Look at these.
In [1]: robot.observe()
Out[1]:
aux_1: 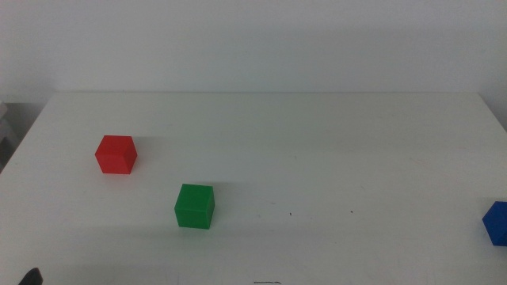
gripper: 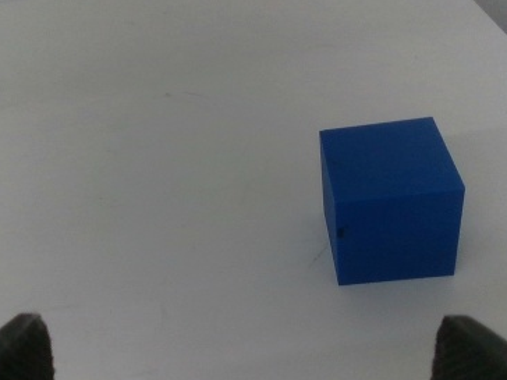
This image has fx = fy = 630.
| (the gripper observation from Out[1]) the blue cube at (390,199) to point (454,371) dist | 5.7 in |
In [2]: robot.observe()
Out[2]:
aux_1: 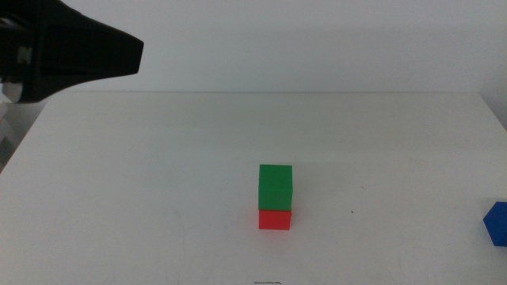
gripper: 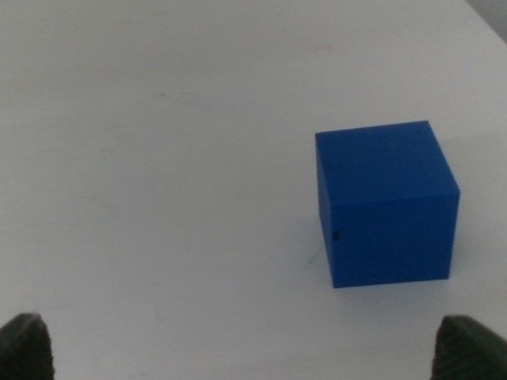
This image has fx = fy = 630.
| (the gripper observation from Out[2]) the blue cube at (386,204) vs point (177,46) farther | point (177,46) |
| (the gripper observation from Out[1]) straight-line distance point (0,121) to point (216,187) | 7.1 in |
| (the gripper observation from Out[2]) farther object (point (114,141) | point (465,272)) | point (114,141) |
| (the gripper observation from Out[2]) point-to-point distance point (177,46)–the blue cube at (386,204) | 11.1 in |
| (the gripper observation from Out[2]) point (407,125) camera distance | 11.3 in |
